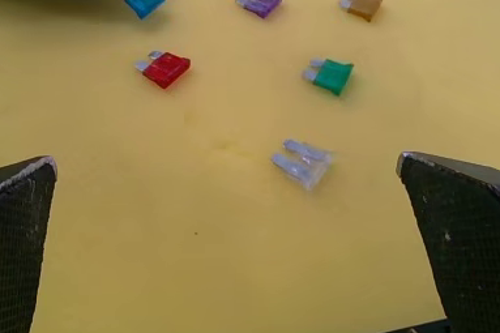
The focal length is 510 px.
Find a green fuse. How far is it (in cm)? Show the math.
Position in the image: (329, 75)
Edges: (311, 64), (347, 81)
Size in the image = √((347 - 311)² + (81 - 64)²) = 40 px
Real size ≈ 1.7 cm
Distance from the camera = focal length × real size / size in the image = 510 × 1.7 / 40 = 21.7 cm
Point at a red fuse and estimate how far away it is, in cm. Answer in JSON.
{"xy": [166, 68], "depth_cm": 21.2}
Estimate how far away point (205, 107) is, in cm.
20.3
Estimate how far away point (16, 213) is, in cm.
8.1
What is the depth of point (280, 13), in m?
0.25
